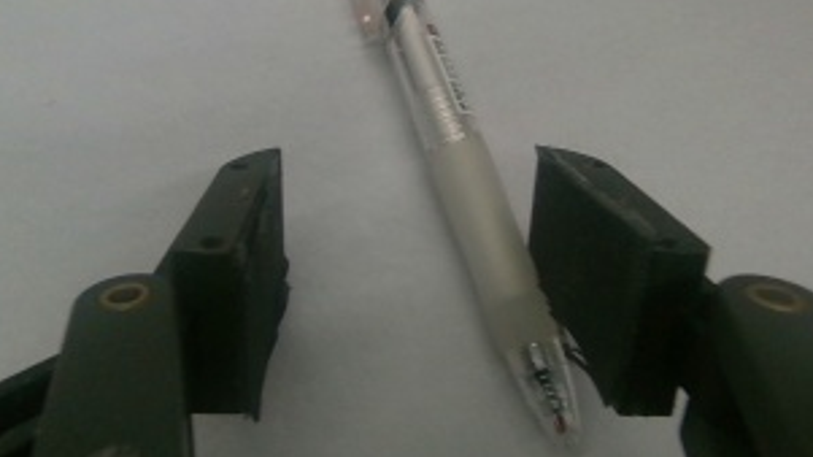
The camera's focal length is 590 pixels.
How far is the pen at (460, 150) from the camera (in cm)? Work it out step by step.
True span: about 1.1 cm
Edges: (428, 164), (483, 141)
Span in the image = sqrt((483 - 428)^2 + (164 - 141)^2) = 60 px
Distance = focal length * true span / span in the image = 590 * 1.1 / 60 = 10.8 cm
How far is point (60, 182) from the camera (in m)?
0.115
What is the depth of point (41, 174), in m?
0.116
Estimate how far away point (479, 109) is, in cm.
12.7
